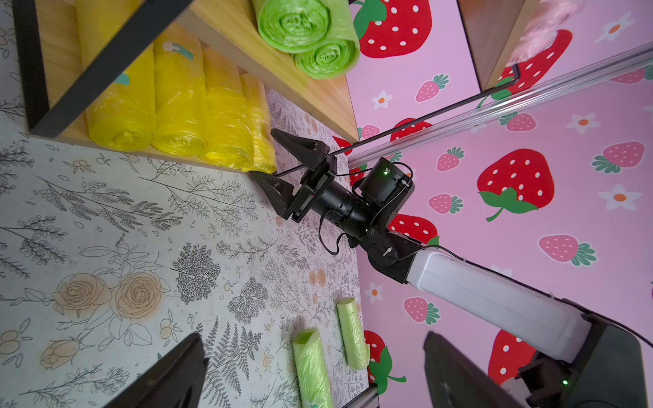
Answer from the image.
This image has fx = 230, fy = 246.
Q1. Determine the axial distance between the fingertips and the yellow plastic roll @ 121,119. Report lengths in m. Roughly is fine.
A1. 0.13

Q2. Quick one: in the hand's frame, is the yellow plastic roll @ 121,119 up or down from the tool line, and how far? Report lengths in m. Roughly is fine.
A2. 0.07 up

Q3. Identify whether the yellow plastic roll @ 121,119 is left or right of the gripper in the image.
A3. left

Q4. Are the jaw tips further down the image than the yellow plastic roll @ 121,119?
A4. yes

